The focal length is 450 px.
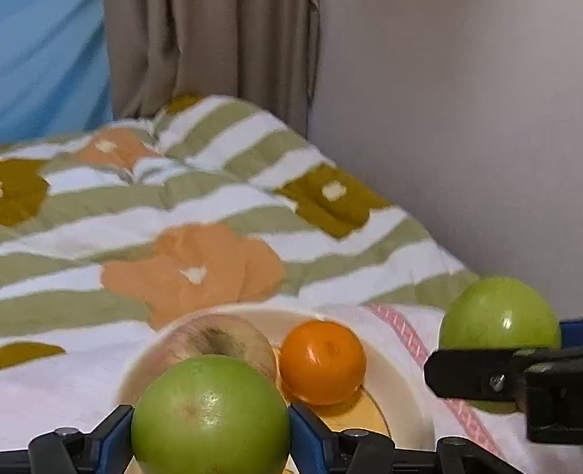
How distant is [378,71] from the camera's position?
45.79 inches

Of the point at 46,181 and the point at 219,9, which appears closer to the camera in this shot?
the point at 46,181

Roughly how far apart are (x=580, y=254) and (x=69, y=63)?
4.674 ft

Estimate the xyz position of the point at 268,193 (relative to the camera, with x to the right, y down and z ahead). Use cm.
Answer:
(-4.4, -8.4, 87.4)

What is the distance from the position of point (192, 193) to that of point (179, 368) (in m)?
0.723

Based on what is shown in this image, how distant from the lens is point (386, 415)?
28.7 centimetres

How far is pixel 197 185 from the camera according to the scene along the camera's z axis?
33.11 inches

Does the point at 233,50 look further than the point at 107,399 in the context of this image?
Yes

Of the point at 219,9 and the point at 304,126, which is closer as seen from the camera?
the point at 219,9

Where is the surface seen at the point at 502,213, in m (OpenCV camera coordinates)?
(0.461, -0.066, 0.910)

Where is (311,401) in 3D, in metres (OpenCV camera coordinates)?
(0.015, 0.105, 0.280)

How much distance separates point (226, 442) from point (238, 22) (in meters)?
1.324

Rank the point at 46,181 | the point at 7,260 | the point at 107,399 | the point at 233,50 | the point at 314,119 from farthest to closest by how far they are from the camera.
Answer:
the point at 314,119
the point at 233,50
the point at 46,181
the point at 7,260
the point at 107,399

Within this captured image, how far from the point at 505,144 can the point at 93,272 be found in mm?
829

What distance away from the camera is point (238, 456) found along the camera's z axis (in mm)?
111

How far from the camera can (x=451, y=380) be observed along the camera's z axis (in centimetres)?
13.9

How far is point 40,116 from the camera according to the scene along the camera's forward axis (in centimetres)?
123.5

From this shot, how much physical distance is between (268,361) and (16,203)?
2.299 ft

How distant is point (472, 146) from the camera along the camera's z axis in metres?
0.950

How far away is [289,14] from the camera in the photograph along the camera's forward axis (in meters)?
1.292

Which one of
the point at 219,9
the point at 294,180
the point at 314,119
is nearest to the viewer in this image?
the point at 294,180

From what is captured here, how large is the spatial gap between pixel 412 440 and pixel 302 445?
0.174m

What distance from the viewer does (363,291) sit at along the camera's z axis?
26.73 inches
